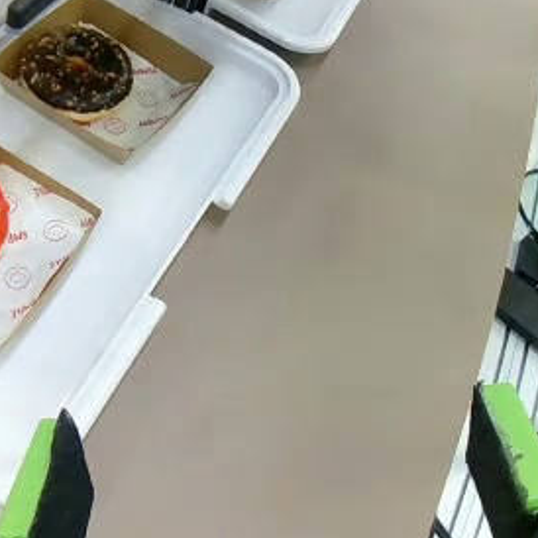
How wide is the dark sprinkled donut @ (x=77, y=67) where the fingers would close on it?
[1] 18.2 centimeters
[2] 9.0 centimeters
[2] 9.0 centimeters
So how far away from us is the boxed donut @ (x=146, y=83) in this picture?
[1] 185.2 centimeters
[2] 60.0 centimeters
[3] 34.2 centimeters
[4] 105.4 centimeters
[2] 60.0 centimeters
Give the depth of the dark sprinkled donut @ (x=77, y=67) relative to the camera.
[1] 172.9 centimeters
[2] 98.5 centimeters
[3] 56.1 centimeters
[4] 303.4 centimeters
[3] 56.1 centimeters
